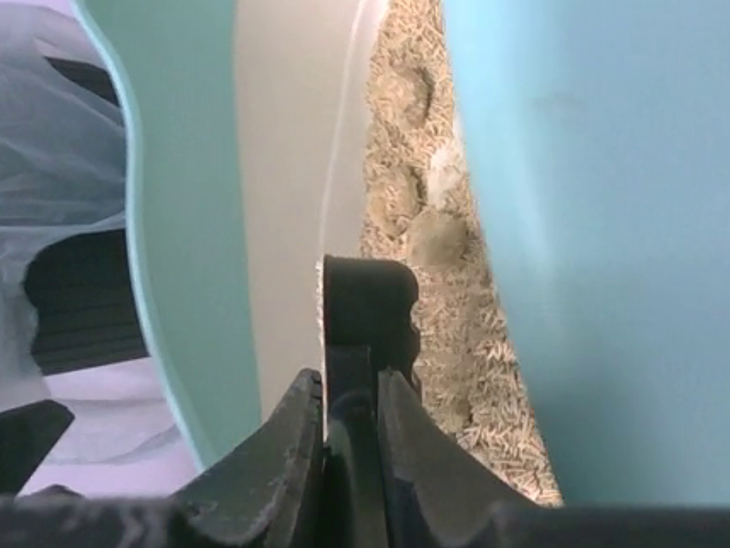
(1) Looking at this photo, is point (63, 206) farther from the camera than point (570, 322)? Reply YES or NO.
Solution: YES.
(2) Compute the depth of point (564, 344) in camera coordinates. Answer in a sentence.
Solution: It's 86 mm away.
(3) Distance from point (63, 206) to point (564, 344)? Tell me briefly.
Solution: Around 319 mm.
(4) How far is point (439, 118) from me, looking through this camera? Tell me briefly.
Solution: 350 mm.
(5) Is point (492, 479) out past 57 mm from the camera? Reply YES or NO.
Solution: YES.
(6) What's the depth of point (80, 67) in this frame? Tell me briefly.
Solution: About 355 mm.
(7) Estimate the camera's range to point (429, 482). Answer in a sentence.
Solution: The camera is 83 mm from point (429, 482).
(8) Any idea how far point (439, 118) is from point (80, 67)? Tell me briefly.
Solution: 193 mm or so.
